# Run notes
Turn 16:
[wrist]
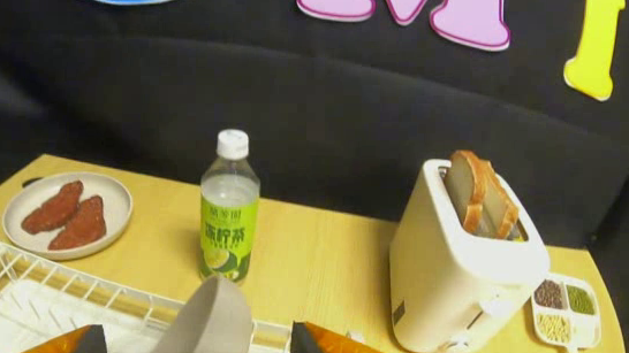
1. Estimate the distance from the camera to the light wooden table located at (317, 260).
49.3 cm
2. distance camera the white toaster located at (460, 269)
30.3 cm
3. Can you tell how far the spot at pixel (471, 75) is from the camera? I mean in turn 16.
55.3 cm
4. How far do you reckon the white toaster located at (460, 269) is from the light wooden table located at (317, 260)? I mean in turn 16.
23.0 cm
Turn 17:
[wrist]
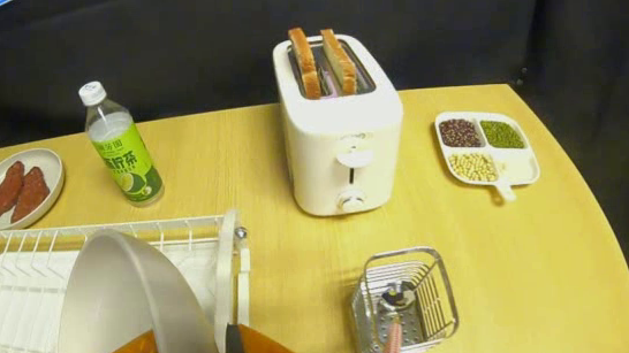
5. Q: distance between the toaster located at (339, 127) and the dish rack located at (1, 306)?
48.3 cm
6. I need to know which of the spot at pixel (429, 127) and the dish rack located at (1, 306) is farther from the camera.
the spot at pixel (429, 127)
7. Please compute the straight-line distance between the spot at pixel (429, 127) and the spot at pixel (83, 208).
56.5 cm
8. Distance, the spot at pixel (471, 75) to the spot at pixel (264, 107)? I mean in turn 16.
34.3 cm
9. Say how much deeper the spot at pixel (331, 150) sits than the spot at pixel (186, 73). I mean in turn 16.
8.3 cm
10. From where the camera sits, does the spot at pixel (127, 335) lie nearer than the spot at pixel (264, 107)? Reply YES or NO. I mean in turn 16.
YES
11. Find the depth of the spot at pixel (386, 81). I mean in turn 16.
55.6 cm
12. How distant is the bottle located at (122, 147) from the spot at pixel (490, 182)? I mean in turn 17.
48.3 cm
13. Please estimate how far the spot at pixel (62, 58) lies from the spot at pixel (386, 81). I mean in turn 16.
53.1 cm
